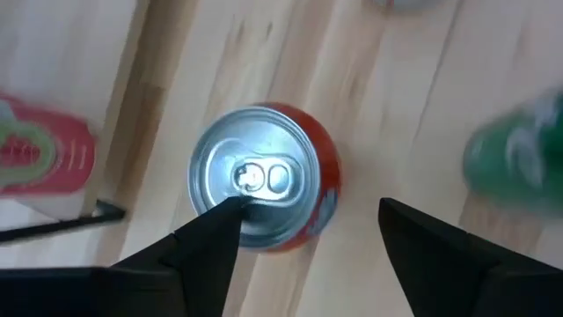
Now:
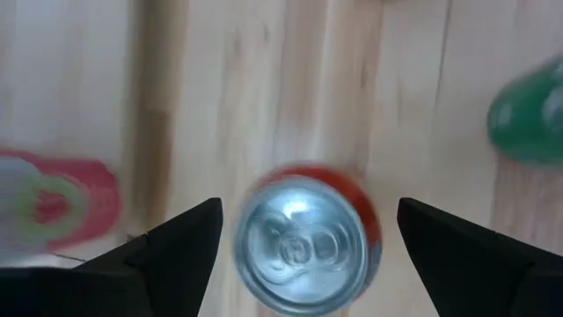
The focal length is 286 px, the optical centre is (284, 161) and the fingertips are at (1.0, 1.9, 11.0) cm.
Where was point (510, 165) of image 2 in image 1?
[477, 202]
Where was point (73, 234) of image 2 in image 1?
[38, 184]
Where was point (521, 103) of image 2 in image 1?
[490, 140]
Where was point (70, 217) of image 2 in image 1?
[37, 167]
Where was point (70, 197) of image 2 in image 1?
[41, 148]
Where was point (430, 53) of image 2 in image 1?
[423, 75]
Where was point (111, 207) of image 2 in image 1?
[85, 165]
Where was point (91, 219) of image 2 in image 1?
[60, 174]
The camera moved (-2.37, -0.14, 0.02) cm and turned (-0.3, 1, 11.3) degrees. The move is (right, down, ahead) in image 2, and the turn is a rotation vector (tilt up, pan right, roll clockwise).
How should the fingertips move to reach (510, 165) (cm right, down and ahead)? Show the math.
In image 1: (477, 202)
Lens distortion: small
Corrected for the turn = (477, 202) rotated by (0.3, -1, -11.3) degrees = (474, 162)
Shift in x = 474 - 510 = -36 px
Pixels from centre = 474 - 284 = 190 px
Depth = (focal length * move right - pixels from centre * move ahead) / shift = (286 * (-2.37) - 190 * 0.02) / (-36) = (-677.82 - 3.8) / (-36) = -681.62 / (-36) = 18.9 cm
Right of the camera: about 15.2 cm
Down from the camera: about 0.3 cm
From the fingertips = (right, down, depth) - fingertips = (15.2, 0.3, 18.9) - (1.0, 1.9, 11.0) = (14.2, -1.6, 7.9) cm
Would closing now pinch that exact spot? no
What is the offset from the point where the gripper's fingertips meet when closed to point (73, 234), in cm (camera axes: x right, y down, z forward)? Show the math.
In image 1: (38, 184)
Lens distortion: small
Corrected for the turn = (38, 184) rotated by (0.3, -1, -11.3) degrees = (39, 232)
Shift in x = 39 - 73 = -34 px
Pixels from centre = 39 - 284 = -245 px
Depth = (focal length * move right - pixels from centre * move ahead) / shift = (286 * (-2.37) - (-245) * 0.02) / (-34) = (-677.82 - (-4.9)) / (-34) = -672.92 / (-34) = 19.8 cm
Right of the camera: about -14.8 cm
Down from the camera: about 5.1 cm
From the fingertips = (right, down, depth) - fingertips = (-14.8, 5.1, 19.8) - (1.0, 1.9, 11.0) = (-15.8, 3.2, 8.8) cm
Would closing now pinch that exact spot? no
